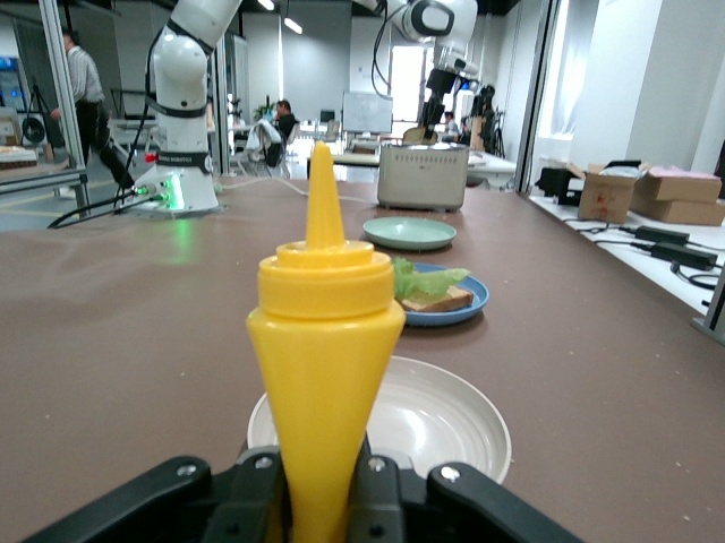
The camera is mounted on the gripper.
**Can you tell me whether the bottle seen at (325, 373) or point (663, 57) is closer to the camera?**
bottle seen at (325, 373)

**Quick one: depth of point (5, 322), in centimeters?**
50.7

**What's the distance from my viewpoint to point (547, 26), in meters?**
1.565

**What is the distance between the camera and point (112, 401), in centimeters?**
38.4

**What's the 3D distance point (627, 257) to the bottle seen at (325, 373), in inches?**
40.3

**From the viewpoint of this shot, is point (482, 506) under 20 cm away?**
yes

